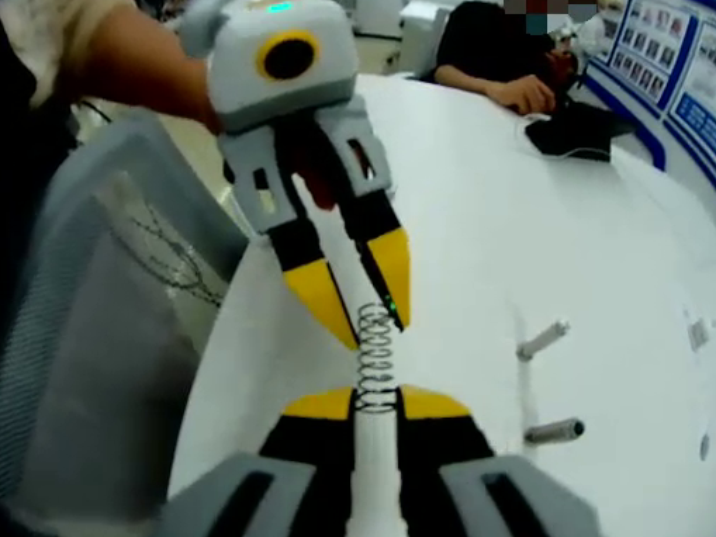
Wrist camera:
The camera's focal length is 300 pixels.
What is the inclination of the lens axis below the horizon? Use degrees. Approx. 56°
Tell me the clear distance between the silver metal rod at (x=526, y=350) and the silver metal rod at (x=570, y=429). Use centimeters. Approx. 5.8 cm
